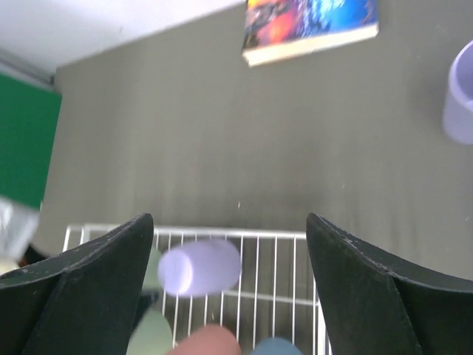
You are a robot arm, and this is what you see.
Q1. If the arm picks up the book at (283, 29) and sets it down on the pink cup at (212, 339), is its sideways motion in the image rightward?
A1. No.

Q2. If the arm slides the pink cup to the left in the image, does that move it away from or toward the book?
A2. Away from.

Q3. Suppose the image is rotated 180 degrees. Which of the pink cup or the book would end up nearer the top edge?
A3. The pink cup.

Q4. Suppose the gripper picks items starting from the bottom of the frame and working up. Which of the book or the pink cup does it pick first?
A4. The pink cup.

